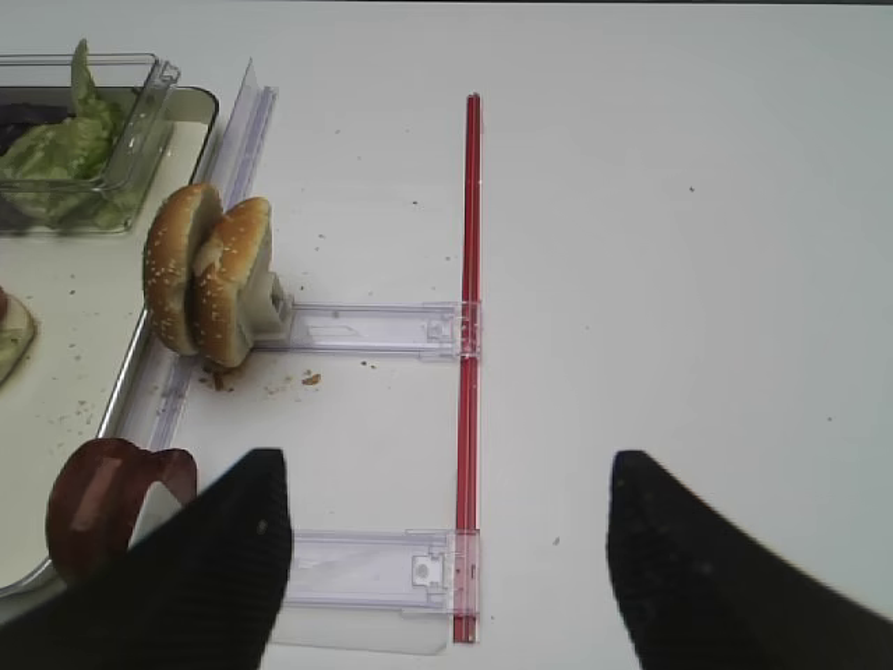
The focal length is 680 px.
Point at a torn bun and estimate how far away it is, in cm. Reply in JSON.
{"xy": [184, 222], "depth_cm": 32.6}
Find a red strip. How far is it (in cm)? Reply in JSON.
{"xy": [466, 492], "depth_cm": 35.0}
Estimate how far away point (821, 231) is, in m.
0.46
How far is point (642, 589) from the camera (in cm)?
10.2
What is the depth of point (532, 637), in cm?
31.0
